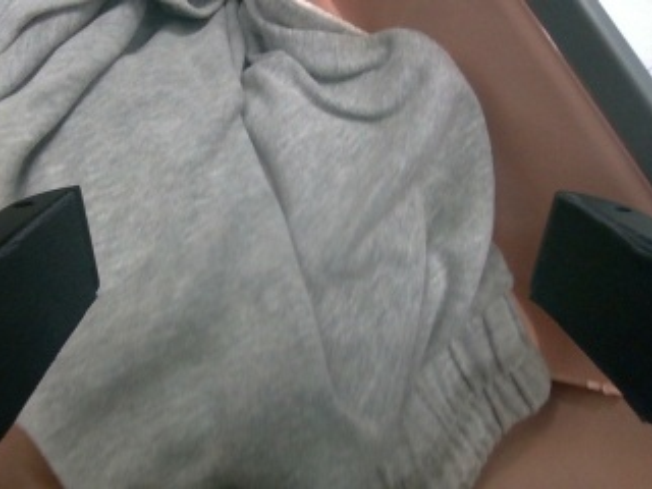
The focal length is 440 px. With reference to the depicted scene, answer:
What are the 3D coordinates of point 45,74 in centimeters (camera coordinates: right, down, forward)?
(-8.8, -5.4, 13.1)

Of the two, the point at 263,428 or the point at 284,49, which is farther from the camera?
the point at 284,49

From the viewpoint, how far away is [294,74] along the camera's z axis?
145 millimetres

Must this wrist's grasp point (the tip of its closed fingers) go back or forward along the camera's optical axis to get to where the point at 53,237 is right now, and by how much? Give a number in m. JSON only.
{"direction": "back", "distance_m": 0.037}

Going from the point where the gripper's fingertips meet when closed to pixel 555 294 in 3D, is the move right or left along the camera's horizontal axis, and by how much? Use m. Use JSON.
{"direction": "right", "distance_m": 0.048}

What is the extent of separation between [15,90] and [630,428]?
0.216 meters

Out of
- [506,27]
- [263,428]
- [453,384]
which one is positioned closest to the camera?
[263,428]

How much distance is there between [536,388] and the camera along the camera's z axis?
0.158 meters

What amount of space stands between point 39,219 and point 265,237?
0.062 metres

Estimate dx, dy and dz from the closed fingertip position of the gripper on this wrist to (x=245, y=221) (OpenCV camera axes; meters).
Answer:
(-0.017, -0.002, 0.014)

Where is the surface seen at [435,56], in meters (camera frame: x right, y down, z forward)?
(0.033, -0.057, 0.138)

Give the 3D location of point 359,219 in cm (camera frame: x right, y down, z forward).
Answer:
(0.9, -0.7, 12.7)

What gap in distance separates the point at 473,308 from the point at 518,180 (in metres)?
0.044

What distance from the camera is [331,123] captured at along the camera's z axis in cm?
13.9

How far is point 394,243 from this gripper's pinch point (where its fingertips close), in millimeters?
33

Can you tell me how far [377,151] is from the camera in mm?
135

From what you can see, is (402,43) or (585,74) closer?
(585,74)

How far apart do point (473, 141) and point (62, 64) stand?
0.433 feet

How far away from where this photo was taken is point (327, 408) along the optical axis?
0.336ft

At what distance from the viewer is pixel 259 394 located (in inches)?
4.27

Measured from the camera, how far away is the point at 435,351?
131 mm

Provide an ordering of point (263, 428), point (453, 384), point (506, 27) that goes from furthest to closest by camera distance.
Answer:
point (453, 384) → point (506, 27) → point (263, 428)

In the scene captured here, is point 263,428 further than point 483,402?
No

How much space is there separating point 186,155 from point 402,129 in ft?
0.211

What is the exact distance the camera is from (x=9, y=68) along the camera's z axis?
13.3cm

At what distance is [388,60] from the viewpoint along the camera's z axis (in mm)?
148

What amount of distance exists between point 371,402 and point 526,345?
7.2cm
